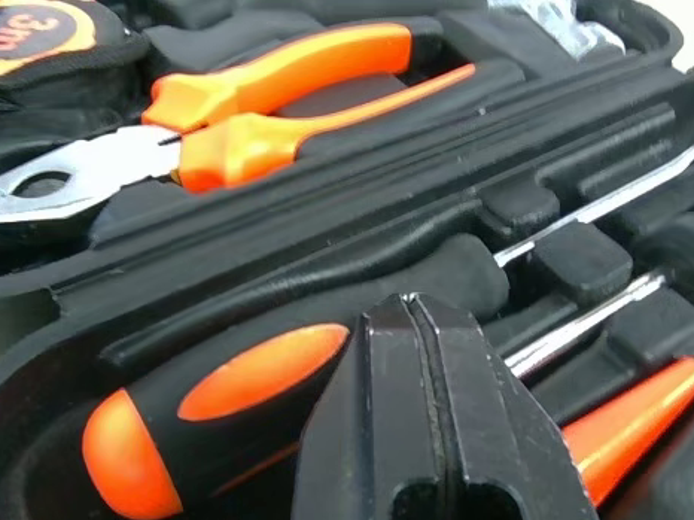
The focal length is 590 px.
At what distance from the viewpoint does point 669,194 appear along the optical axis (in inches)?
5.96

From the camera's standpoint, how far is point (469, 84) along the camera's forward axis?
0.160 m

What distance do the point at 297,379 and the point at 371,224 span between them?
0.128 feet

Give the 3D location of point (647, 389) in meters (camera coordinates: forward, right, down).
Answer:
(0.101, 0.053, 0.023)

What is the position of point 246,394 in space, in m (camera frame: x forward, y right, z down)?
(0.093, -0.016, 0.021)

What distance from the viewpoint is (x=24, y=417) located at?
93mm

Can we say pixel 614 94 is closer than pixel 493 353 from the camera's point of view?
No

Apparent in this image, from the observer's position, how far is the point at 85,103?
148 mm

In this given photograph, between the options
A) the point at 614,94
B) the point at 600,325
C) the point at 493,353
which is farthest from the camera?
the point at 614,94

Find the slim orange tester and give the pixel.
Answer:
(639,425)

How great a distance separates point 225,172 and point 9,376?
5.8 centimetres

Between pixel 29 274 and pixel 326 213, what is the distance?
5.4cm

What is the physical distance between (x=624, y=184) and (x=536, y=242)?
0.047 m

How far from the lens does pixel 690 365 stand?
104 millimetres

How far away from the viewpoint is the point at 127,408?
90 mm

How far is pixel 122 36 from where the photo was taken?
0.162 meters

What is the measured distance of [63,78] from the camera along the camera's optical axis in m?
0.146

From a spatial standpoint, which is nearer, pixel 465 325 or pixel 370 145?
pixel 465 325
